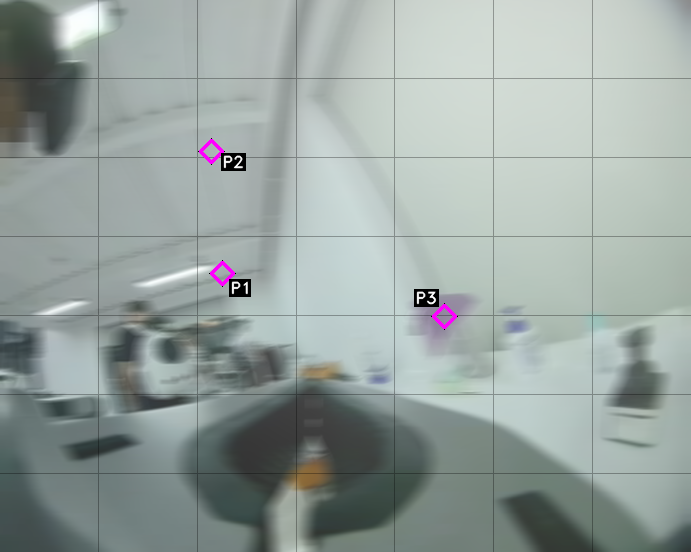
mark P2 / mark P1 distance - 3.03 m
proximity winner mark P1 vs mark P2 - mark P2
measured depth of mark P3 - 0.49 m
